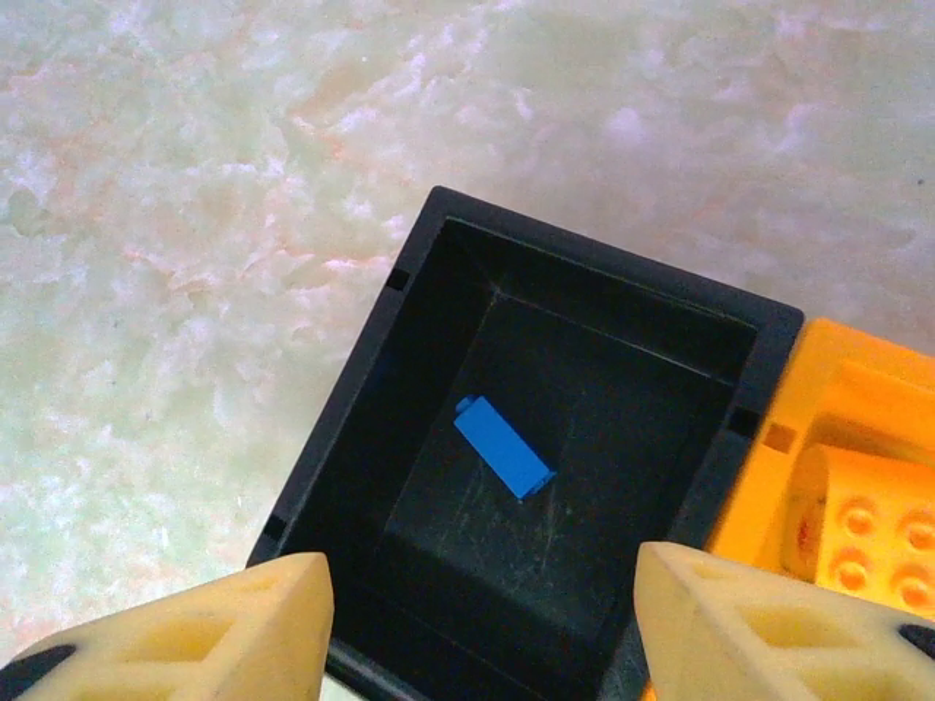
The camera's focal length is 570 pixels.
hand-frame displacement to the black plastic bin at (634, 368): right by 0.066 m / down by 0.033 m / forward by 0.142 m
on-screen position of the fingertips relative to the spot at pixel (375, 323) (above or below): below
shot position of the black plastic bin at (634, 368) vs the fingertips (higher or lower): higher
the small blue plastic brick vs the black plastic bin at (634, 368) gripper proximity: the small blue plastic brick
